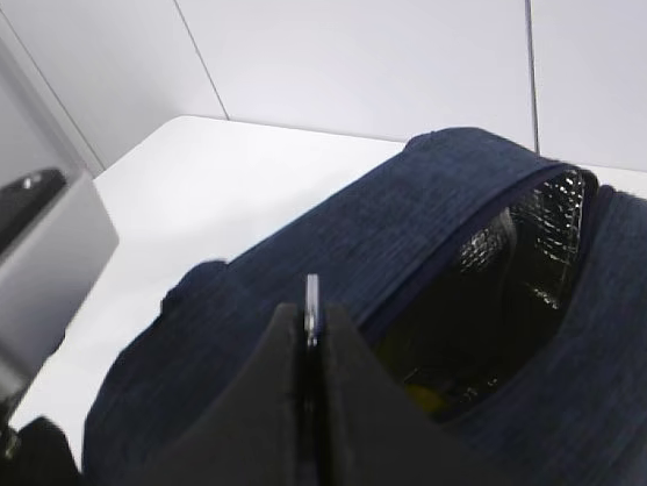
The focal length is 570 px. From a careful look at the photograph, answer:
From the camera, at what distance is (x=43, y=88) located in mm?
993

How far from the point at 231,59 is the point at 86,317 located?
0.330 meters

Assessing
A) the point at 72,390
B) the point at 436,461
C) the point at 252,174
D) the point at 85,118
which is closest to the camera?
the point at 436,461

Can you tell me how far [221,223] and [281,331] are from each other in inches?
20.03

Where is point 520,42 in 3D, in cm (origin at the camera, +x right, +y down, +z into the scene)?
(15.1, -15.4, 43.7)

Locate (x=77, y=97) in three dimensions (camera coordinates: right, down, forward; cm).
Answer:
(-43.0, -25.5, 98.7)

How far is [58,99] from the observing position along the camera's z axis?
1.019m

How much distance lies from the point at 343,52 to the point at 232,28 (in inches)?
5.78

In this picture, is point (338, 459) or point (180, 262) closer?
point (338, 459)

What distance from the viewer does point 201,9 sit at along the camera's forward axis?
0.630m

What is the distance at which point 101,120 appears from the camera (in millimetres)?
995

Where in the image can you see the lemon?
(424, 399)

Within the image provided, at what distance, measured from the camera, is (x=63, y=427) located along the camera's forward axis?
18.07 inches

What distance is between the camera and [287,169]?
63.8 centimetres

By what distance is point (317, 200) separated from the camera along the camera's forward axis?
575 mm

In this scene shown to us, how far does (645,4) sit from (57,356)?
1.775 ft

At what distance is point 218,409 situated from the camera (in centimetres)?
8.2

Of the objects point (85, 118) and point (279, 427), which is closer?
point (279, 427)
